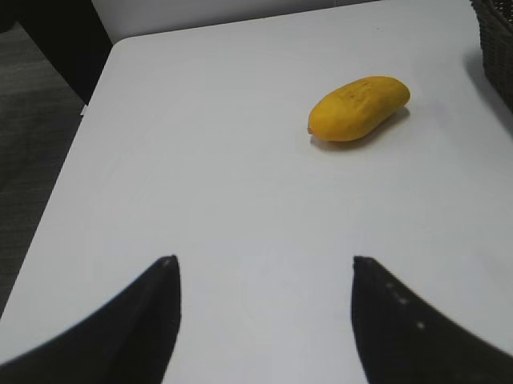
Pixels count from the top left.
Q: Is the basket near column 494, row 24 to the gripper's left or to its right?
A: right
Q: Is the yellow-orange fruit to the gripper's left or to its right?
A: right
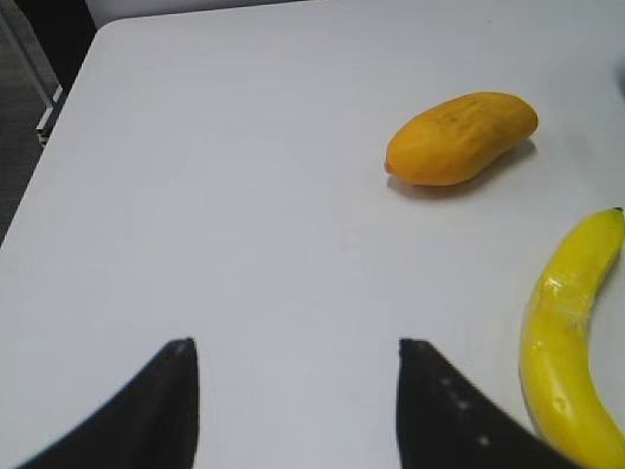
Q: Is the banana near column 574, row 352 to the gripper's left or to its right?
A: right
